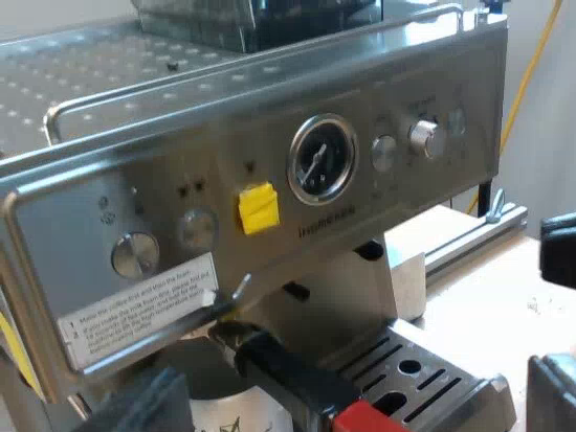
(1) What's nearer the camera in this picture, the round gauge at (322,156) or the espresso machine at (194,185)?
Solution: The espresso machine
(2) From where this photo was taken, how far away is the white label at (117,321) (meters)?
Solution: 0.265 m
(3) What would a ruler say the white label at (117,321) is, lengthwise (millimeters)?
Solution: 69 mm
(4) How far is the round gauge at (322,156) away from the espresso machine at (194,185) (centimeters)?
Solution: 7.4 cm
